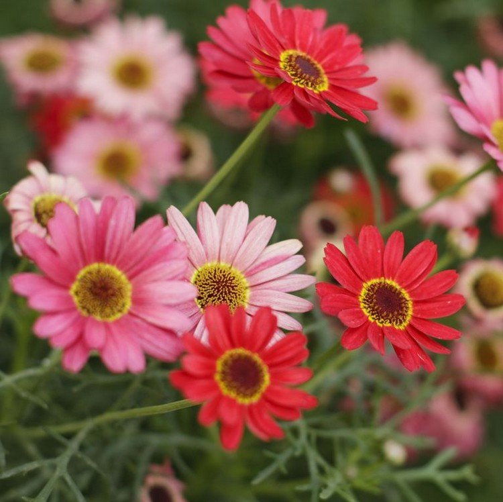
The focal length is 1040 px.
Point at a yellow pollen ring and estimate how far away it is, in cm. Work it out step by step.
Location: (102, 292)
Edges: (76, 278), (129, 307)
Size in the image = √((129 − 76)² + (307 − 278)²) = 60 px
Actual size ≈ 1.6 cm
Depth = focal length × actual size / size in the image = 1040 × 1.6 / 60 = 27.7 cm
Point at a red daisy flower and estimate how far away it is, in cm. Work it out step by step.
Location: (390, 296)
Edges: (327, 245), (449, 351)
Size in the image = √((449 − 327)² + (351 − 245)²) = 162 px
Actual size ≈ 4.6 cm
Depth = focal length × actual size / size in the image = 1040 × 4.6 / 162 = 29.5 cm
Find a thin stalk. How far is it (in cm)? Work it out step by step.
Location: (233, 160)
Edges: (184, 215), (278, 105)
Size in the image = √((278 − 184)² + (215 − 105)²) = 145 px
Actual size ≈ 4.3 cm
Depth = focal length × actual size / size in the image = 1040 × 4.3 / 145 = 30.8 cm
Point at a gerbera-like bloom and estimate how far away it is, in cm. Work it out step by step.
Location: (108, 286)
Edges: (47, 225), (178, 354)
Size in the image = √((178 − 47)² + (354 − 225)²) = 184 px
Actual size ≈ 4.8 cm
Depth = focal length × actual size / size in the image = 1040 × 4.8 / 184 = 27.1 cm
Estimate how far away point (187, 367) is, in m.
0.256
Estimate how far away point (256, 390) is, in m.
0.268
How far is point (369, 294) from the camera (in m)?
0.294
